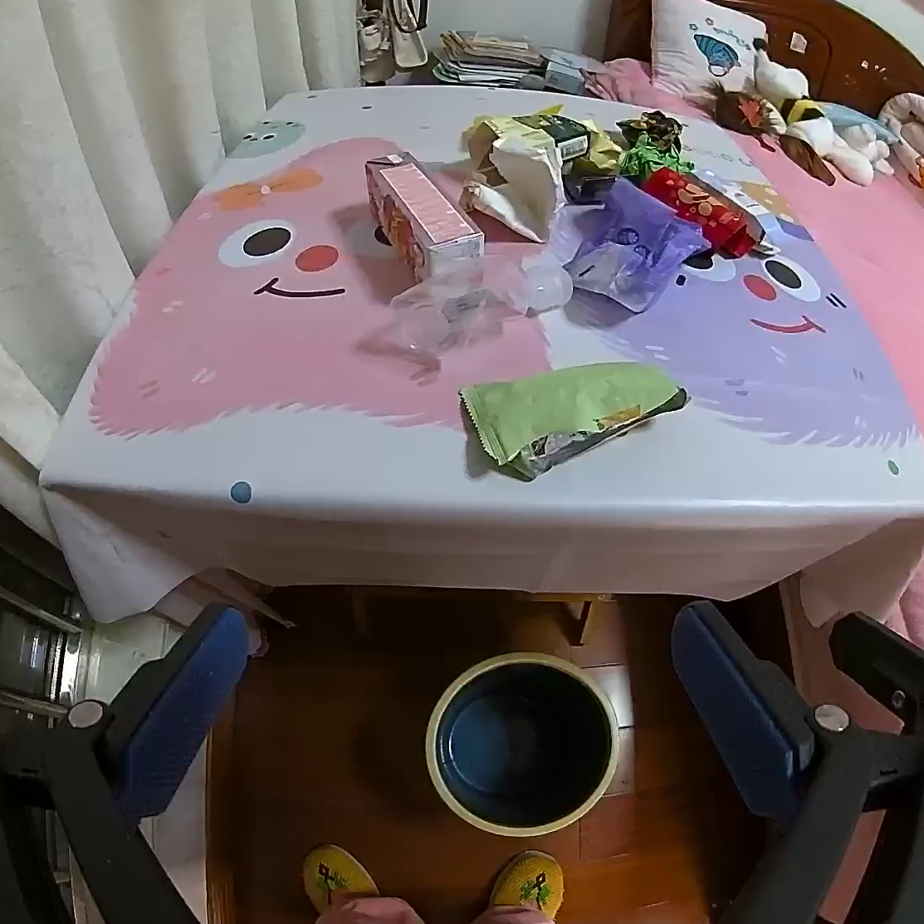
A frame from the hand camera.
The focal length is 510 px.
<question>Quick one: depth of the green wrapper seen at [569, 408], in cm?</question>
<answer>The camera is 25.5 centimeters from the green wrapper seen at [569, 408].</answer>
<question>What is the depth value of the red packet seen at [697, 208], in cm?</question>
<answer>It's 35.8 centimeters away.</answer>
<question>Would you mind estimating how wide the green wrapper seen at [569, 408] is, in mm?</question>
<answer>Something like 47 millimeters.</answer>
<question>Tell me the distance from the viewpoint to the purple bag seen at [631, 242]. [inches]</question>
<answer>About 12.9 inches from the camera.</answer>
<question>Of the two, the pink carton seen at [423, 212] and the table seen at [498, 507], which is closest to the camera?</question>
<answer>Should be the table.</answer>
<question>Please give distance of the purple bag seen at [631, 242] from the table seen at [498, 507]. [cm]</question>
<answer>Around 22.1 centimeters.</answer>
